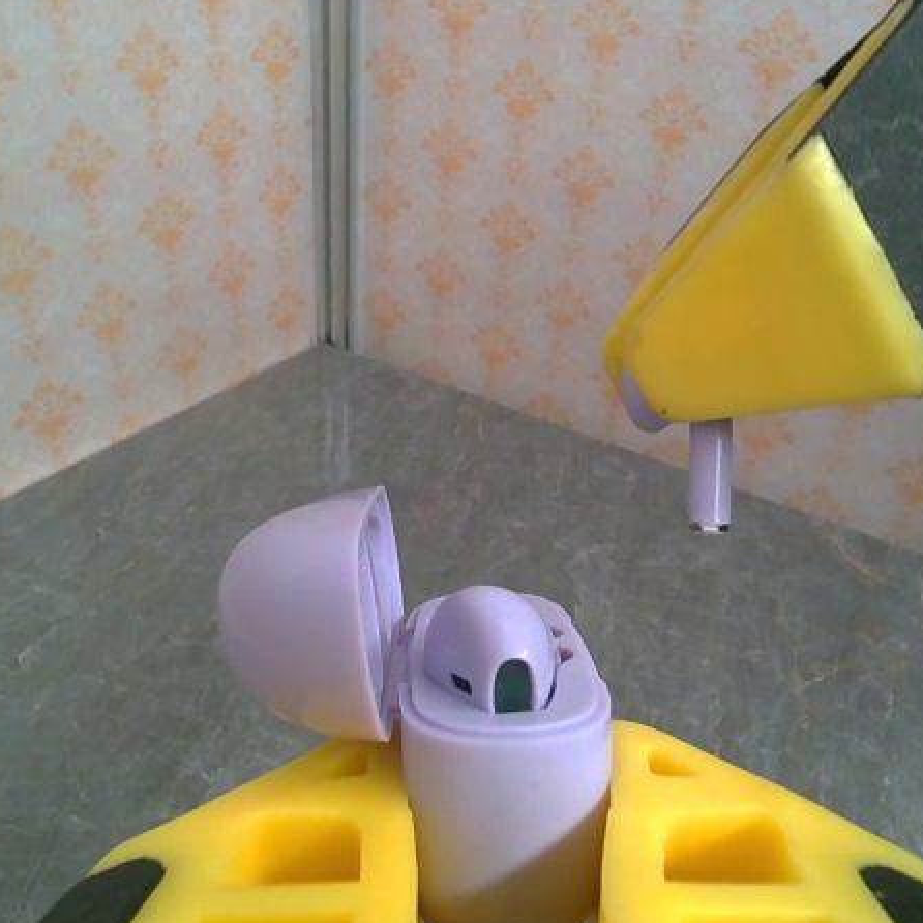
> If one sentence says the domed lid is not left of centre and another says the domed lid is not right of centre, which sentence is correct, the first or the second?
Options: the first | the second
the second
> To spot the domed lid near the beginning of an edge-to-edge sweep of the photo, should the sweep begin at the left or right edge?
Options: right | left
left
